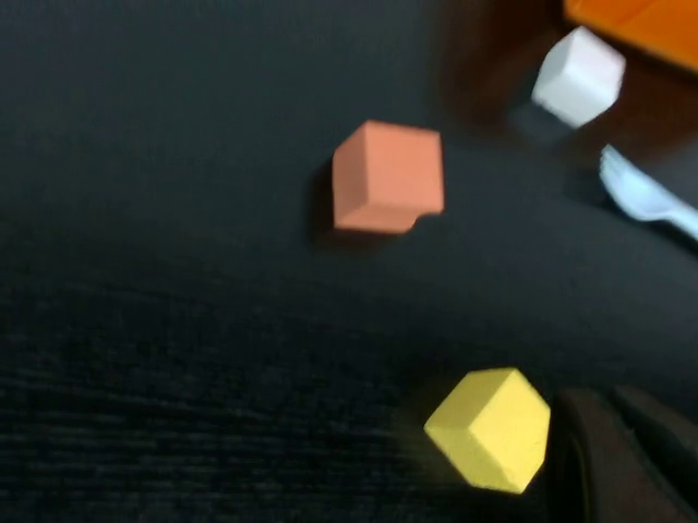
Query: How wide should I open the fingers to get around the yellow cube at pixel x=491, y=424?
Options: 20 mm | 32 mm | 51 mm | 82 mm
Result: 51 mm
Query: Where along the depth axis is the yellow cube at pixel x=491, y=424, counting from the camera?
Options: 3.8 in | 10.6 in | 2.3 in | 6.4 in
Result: 10.6 in
